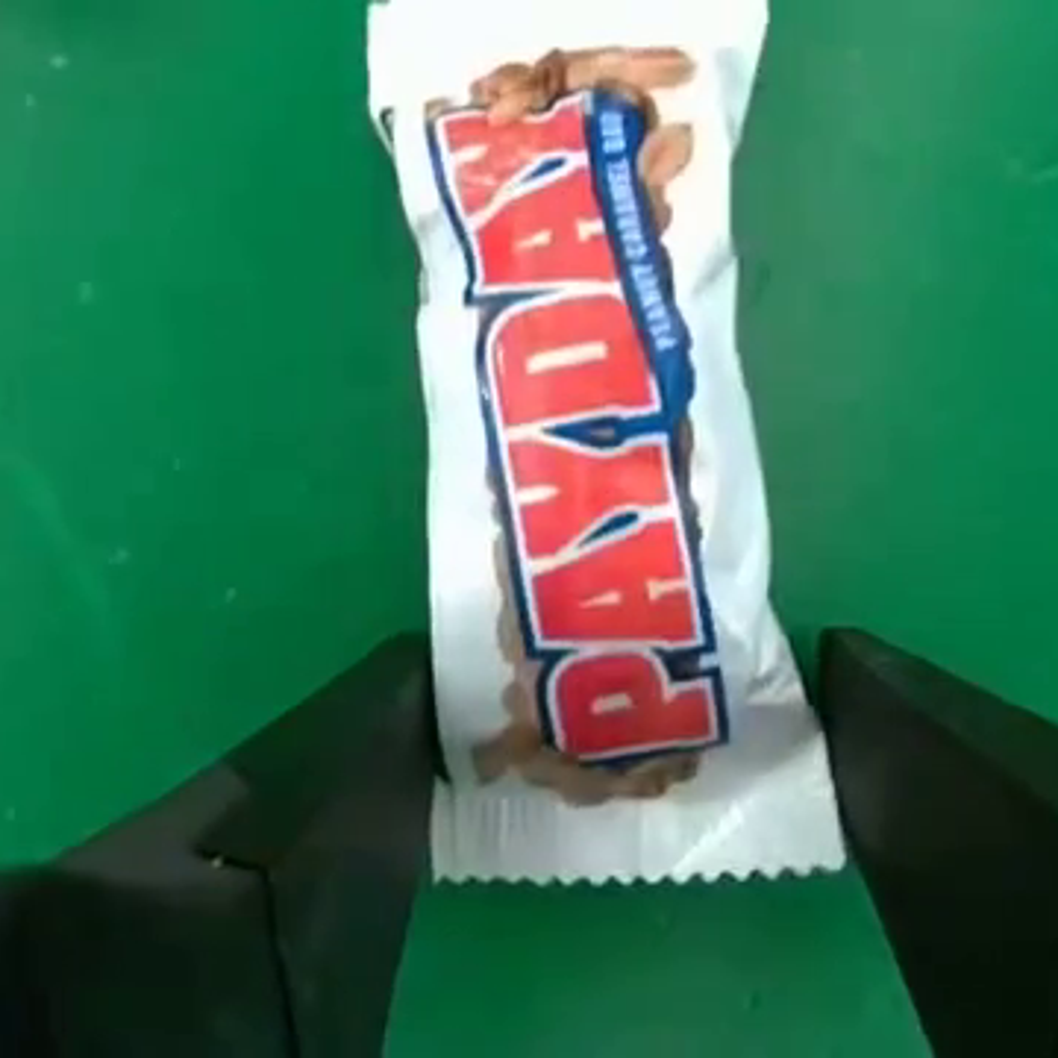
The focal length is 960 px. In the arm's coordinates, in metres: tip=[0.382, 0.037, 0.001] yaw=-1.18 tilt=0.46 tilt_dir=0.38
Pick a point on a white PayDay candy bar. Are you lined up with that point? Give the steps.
White PayDay candy bar: pixel (633, 747)
Where the gripper would land: (621, 688)
Error right in the image ≈ 0.000 m
Error up in the image ≈ -0.004 m
Image right, in the arm's axes = (cos(yaw), sin(yaw)) = (cos(-1.18), sin(-1.18)) = (0.381, -0.925)
Image up, in the arm's axes = (-sin(yaw), cos(yaw)) = (0.925, 0.381)
Move = error right * image right + error up * image up = 0.000 * (0.381, -0.925) + (-0.004) * (0.925, 0.381) = (-0.004, -0.002) m
Goal = tip + move = (0.382, 0.037) + (-0.004, -0.002) = (0.378, 0.035) m
Distance to move = sqrt((-0.004)^2 + (-0.002)^2) = 0.004 m
Lined up (within 0.02 m)? 0.004 < 0.02, so yes
